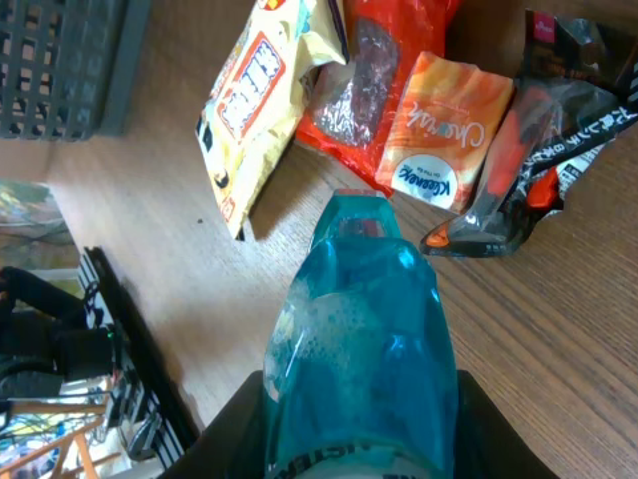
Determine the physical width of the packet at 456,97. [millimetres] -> 52 mm.
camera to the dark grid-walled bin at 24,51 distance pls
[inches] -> 19.1 in.
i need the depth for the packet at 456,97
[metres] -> 0.224 m.
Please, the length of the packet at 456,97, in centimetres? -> 7.3 cm.
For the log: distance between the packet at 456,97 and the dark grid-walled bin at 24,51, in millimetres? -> 522 mm.
